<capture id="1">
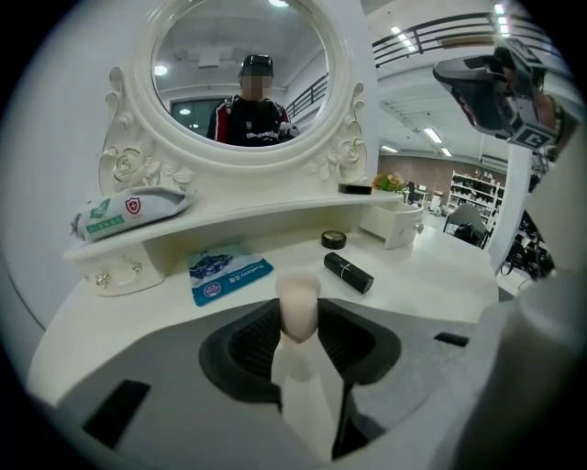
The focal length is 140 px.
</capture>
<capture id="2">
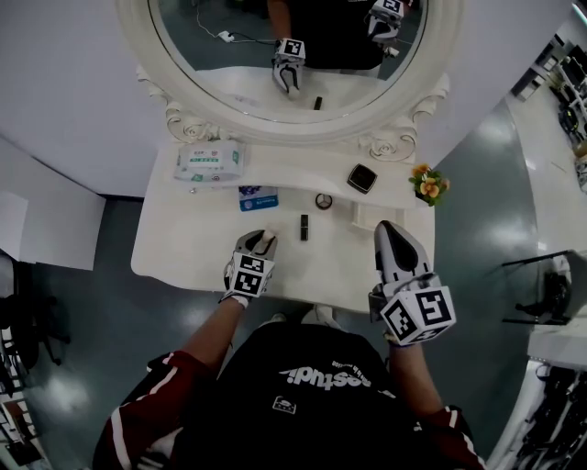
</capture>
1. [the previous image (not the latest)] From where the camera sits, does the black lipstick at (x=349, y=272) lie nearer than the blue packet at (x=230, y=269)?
yes
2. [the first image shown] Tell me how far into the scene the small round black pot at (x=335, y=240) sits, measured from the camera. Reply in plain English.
The depth is 25.6cm.
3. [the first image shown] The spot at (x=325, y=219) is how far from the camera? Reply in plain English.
Roughly 34.9cm from the viewpoint.
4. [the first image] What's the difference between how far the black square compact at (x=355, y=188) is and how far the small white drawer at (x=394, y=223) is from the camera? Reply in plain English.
Close to 5.7cm.
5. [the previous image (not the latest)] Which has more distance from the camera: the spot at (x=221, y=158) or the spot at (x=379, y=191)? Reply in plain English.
The spot at (x=379, y=191) lies farther out.
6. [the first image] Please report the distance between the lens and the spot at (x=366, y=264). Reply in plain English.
Looks like 20.7cm.
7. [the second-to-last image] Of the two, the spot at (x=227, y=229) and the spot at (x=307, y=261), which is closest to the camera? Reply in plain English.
The closer one is the spot at (x=307, y=261).
